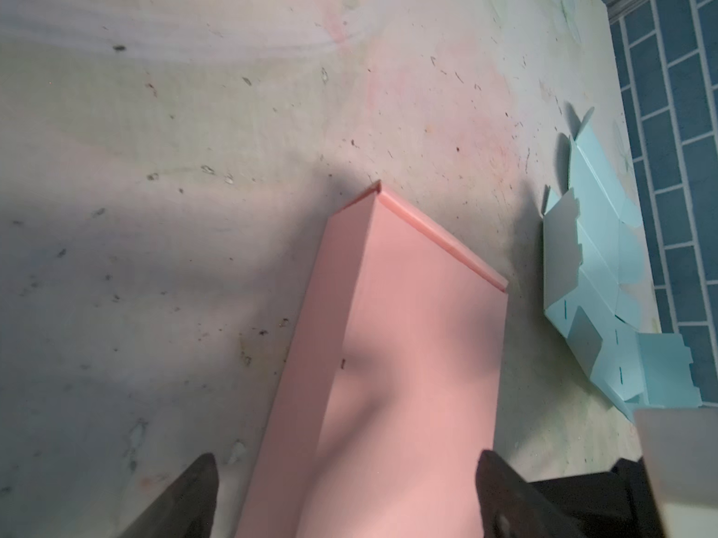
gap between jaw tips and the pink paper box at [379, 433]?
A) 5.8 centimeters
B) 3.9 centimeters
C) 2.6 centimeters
C)

